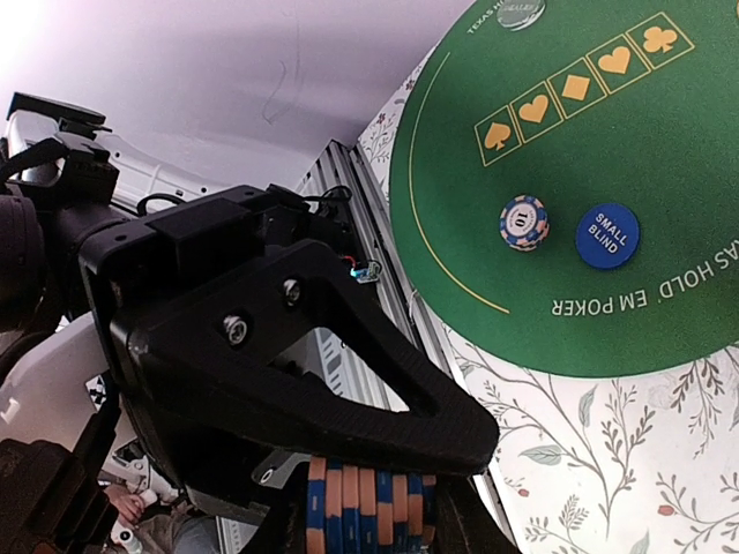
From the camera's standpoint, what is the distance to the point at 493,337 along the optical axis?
0.972 feet

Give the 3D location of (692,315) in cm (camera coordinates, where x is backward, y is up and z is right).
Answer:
(-18.2, -2.5, 19.4)

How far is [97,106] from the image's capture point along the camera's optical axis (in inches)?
18.67

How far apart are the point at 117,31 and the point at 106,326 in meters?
0.553

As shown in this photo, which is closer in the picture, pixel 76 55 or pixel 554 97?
pixel 554 97

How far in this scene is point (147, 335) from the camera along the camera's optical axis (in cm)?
7.1

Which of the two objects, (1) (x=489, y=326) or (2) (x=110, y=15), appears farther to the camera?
(2) (x=110, y=15)

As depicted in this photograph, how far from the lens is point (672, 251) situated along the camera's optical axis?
20.1cm

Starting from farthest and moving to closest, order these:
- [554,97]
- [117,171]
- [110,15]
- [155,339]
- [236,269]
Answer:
[110,15], [554,97], [117,171], [236,269], [155,339]

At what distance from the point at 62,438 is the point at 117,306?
46 millimetres

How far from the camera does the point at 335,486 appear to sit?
0.068m

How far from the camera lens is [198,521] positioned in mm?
709

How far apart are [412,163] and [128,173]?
314 mm

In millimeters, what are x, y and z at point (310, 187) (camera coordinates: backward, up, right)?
(-639, 144, -101)

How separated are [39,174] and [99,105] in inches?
18.17

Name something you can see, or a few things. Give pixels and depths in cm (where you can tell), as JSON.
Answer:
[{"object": "single chip", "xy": [523, 222], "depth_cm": 28.1}, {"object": "pale disc", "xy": [520, 12]}]

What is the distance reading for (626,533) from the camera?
171mm

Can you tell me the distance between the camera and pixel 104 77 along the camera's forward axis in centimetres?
44.3
